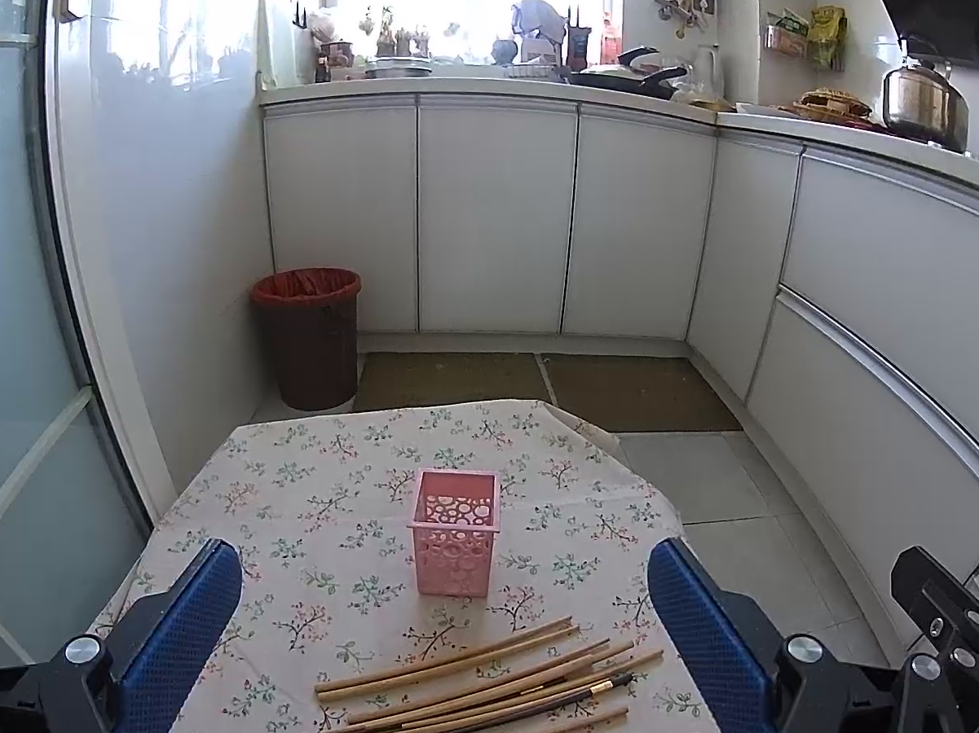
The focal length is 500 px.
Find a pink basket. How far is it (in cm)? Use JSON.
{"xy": [458, 526], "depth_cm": 40.4}
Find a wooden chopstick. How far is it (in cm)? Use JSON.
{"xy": [518, 636], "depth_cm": 41.1}
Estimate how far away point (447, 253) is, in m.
1.270
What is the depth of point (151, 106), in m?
0.589
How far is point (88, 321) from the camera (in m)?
0.402
